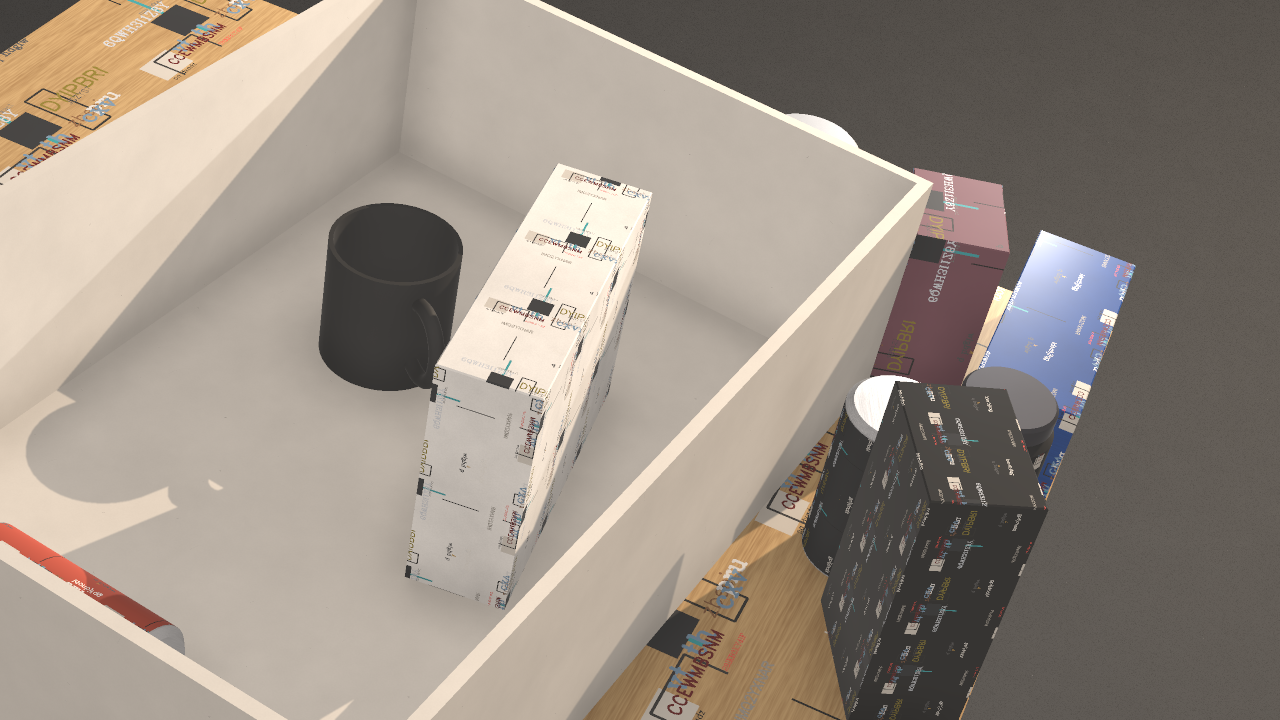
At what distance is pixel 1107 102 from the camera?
331.4 centimetres

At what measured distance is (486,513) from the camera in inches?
43.10

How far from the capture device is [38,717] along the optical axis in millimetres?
937

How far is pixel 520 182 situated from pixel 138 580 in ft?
1.468

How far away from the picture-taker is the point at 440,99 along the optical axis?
4.664 ft

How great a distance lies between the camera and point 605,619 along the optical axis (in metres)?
1.036

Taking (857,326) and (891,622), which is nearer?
(891,622)

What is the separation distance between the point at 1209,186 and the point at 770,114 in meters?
2.060

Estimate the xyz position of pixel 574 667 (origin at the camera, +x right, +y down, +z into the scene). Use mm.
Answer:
(-34, 160, 1025)

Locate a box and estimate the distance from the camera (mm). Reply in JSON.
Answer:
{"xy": [930, 552], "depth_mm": 1034}

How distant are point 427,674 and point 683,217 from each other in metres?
0.410

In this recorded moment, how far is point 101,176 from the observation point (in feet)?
3.776

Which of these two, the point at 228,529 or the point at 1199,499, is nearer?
the point at 228,529

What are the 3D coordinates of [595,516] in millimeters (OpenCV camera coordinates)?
(-27, 96, 1210)

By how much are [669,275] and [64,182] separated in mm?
443

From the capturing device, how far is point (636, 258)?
122.2cm

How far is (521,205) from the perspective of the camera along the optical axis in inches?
56.39

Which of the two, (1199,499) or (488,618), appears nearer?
(488,618)
